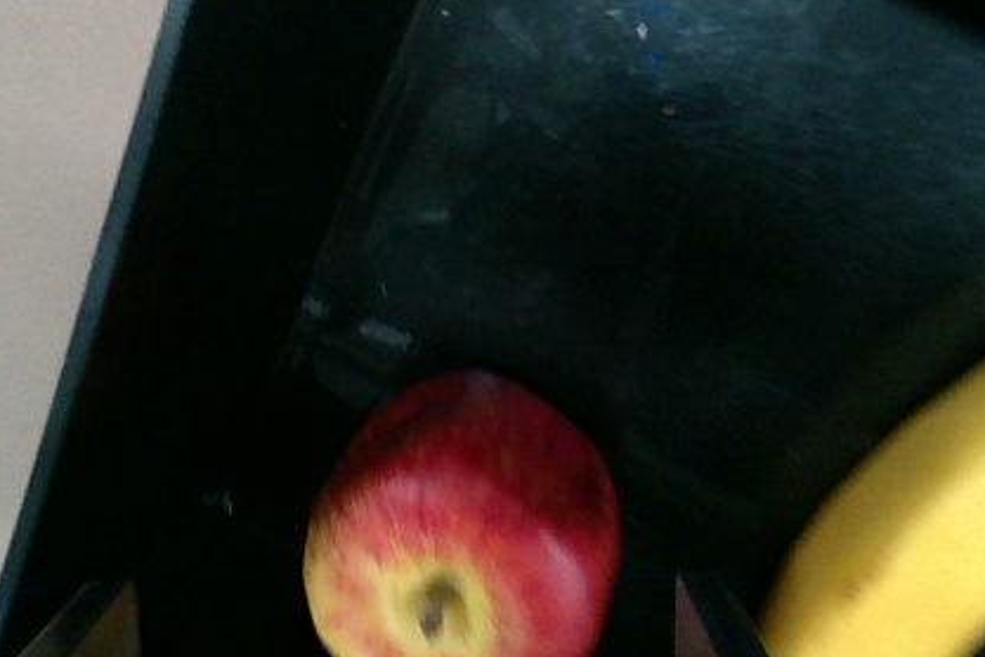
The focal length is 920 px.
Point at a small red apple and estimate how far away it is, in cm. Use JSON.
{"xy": [466, 518], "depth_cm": 18.8}
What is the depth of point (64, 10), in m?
0.235
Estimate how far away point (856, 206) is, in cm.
21.0
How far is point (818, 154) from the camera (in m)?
0.208
